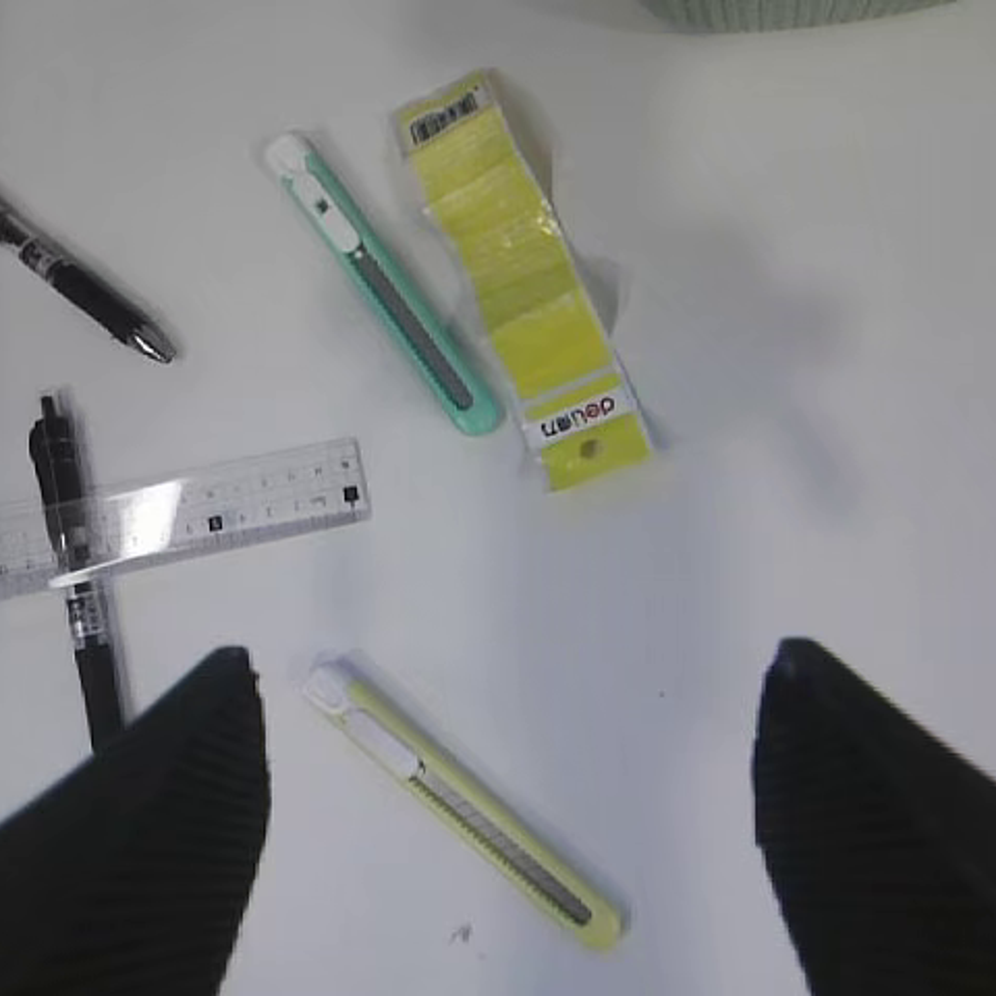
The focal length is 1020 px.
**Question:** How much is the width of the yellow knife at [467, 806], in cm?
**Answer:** 1.7 cm.

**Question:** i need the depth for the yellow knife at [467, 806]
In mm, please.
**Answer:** 331 mm.

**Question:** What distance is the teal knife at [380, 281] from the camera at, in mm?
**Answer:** 350 mm.

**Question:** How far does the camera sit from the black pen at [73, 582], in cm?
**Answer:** 37.0 cm.

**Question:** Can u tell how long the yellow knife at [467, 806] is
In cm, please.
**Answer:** 12.9 cm.

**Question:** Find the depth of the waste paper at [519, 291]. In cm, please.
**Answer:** 33.7 cm.

